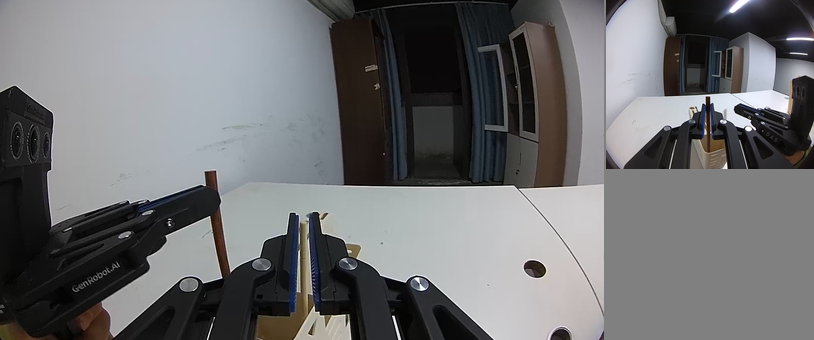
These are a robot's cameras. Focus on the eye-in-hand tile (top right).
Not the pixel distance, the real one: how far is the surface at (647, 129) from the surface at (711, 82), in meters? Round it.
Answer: Estimated: 3.15 m.
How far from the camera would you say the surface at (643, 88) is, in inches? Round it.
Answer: Depth: 35 in.
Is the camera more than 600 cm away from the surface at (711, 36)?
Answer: No.
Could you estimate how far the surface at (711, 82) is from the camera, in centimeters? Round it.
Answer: It's 339 cm away.
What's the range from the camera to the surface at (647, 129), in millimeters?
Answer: The camera is 305 mm from the surface at (647, 129).
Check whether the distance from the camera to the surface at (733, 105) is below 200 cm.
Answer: Yes.
